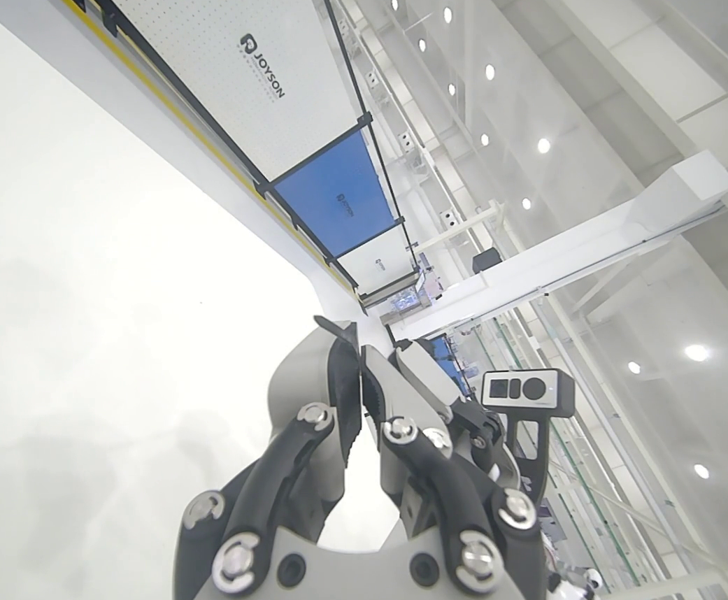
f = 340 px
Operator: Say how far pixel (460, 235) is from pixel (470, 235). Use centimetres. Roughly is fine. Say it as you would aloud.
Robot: Eighteen centimetres
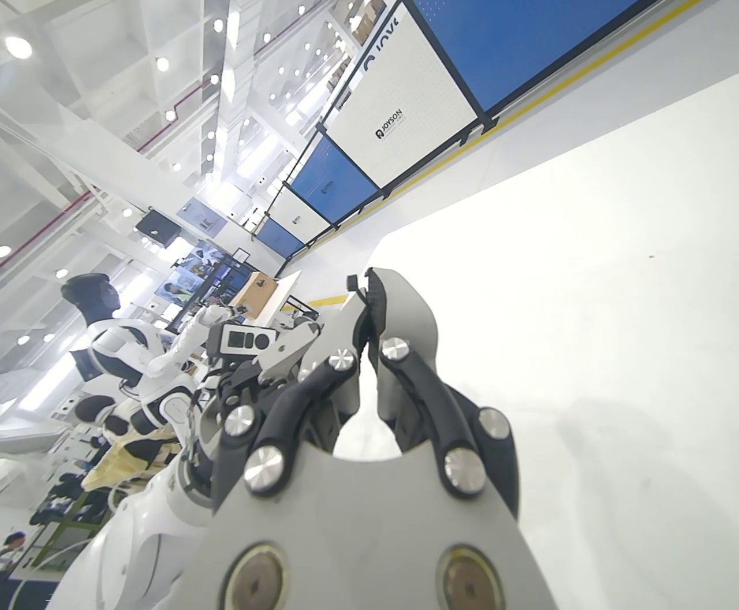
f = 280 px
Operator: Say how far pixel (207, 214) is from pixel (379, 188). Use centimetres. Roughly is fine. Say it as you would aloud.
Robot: Three hundred seventy-one centimetres
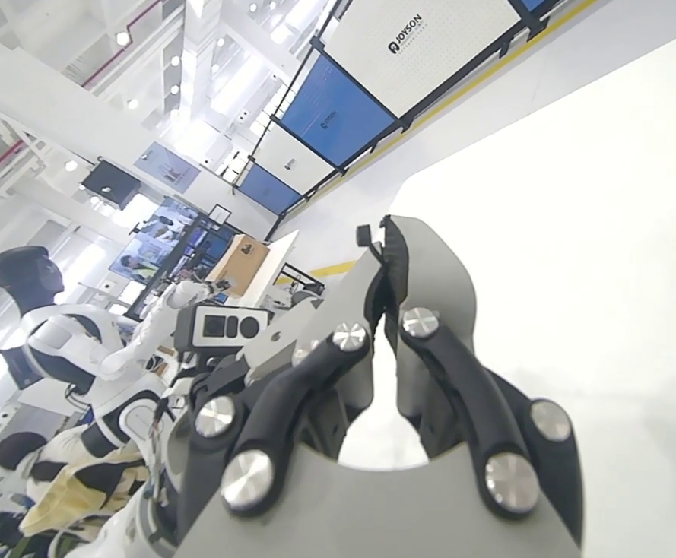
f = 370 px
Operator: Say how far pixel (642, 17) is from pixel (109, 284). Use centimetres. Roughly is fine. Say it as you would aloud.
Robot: Six hundred thirteen centimetres
